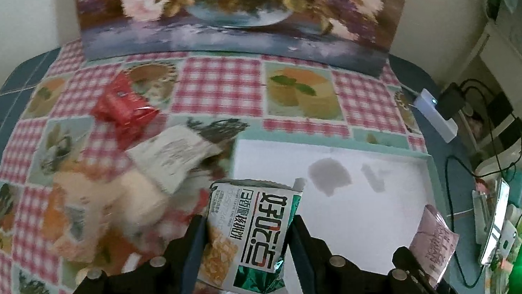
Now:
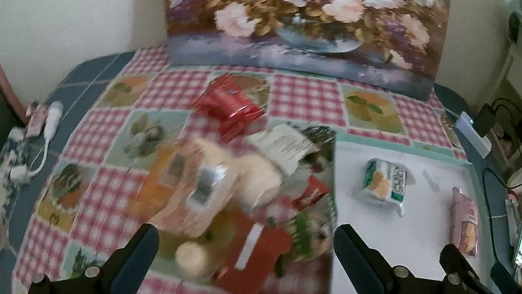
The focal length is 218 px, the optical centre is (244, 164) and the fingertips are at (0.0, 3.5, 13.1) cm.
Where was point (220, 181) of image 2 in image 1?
[86, 216]
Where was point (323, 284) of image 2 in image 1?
out of view
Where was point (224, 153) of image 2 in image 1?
[89, 184]
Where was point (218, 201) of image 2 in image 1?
[92, 234]
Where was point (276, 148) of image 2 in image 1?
[157, 161]
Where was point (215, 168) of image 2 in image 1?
[78, 205]
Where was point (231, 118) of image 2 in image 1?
[121, 125]
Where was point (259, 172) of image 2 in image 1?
[139, 192]
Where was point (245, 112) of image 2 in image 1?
[136, 116]
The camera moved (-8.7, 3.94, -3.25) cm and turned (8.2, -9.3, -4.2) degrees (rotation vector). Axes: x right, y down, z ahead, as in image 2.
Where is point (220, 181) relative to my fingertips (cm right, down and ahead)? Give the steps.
In image 1: (86, 216)
Lens distortion: too large to triangulate
Depth by eye ≈ 18.2 cm
Right of the camera = (x - centre x) * depth / focal length = (220 - 244) * 18.2 / 218 = -2.0 cm
Down from the camera = (y - centre y) * depth / focal length = (181 - 164) * 18.2 / 218 = 1.4 cm
Offset = (right, down, depth) - fingertips = (-2.0, 1.4, 18.2) - (0.0, 3.5, 13.1) = (-2.0, -2.1, 5.1) cm
Would closing now pinch that exact spot? no
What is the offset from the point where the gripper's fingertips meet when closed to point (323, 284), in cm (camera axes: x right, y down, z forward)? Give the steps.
In image 1: out of view, so can't triangulate
Depth by eye ≈ 19.2 cm
Right of the camera ≈ 8.2 cm
Down from the camera ≈ 12.4 cm
Offset = (right, down, depth) - fingertips = (8.2, 12.4, 19.2) - (0.0, 3.5, 13.1) = (8.2, 8.9, 6.1) cm
Would closing now pinch that exact spot? no
